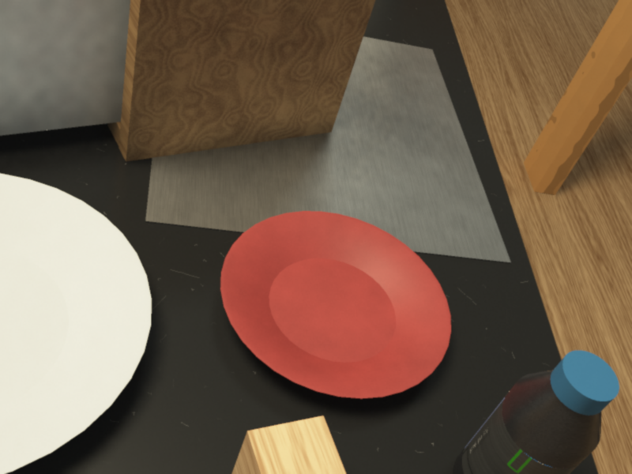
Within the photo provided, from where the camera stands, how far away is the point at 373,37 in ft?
2.62

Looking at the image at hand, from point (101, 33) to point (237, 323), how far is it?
22.3 centimetres

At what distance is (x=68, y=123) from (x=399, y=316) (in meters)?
0.28

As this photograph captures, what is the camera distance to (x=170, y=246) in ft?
1.67

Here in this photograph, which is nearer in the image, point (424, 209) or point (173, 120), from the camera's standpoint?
point (173, 120)

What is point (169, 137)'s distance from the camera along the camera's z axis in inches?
22.12

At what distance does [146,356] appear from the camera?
1.454ft

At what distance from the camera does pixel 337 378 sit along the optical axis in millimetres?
450

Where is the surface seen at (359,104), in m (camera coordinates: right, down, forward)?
(0.041, -0.127, 0.695)

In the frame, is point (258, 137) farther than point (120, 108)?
Yes

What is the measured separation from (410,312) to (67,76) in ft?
0.96

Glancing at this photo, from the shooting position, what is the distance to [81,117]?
54.2 cm

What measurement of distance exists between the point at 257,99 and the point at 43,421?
0.990 ft

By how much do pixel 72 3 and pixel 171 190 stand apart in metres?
0.15

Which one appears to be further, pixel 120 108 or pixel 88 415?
pixel 120 108

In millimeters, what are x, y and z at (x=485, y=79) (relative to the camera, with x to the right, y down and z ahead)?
(590, -548, 2516)

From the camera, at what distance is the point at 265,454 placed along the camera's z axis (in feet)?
1.17

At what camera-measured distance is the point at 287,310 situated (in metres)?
0.49

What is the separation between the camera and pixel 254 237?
1.681 feet

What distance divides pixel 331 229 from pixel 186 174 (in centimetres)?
12.2

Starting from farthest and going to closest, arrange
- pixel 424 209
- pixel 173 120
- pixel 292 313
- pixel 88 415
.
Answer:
pixel 424 209 → pixel 173 120 → pixel 292 313 → pixel 88 415

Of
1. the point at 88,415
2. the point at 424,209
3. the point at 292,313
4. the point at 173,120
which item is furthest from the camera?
the point at 424,209

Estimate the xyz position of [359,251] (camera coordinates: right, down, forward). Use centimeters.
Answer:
(3.3, 1.1, 53.9)
